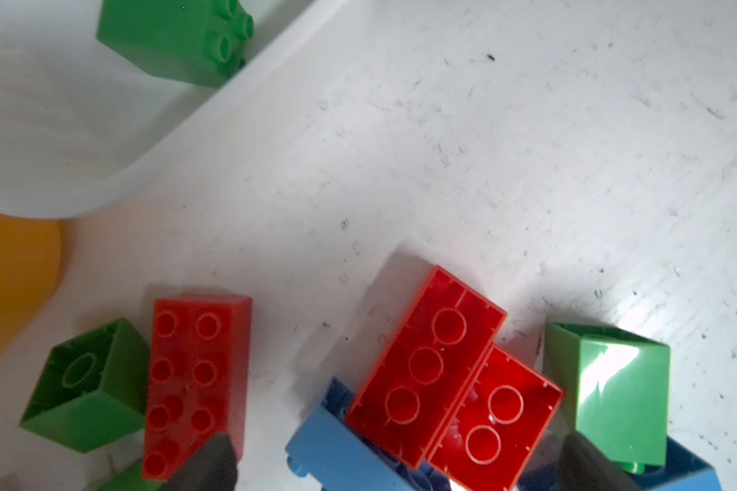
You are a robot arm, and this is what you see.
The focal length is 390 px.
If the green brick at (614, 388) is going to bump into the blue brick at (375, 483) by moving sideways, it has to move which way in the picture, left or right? left
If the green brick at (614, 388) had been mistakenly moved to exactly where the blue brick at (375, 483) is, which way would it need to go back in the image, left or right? right
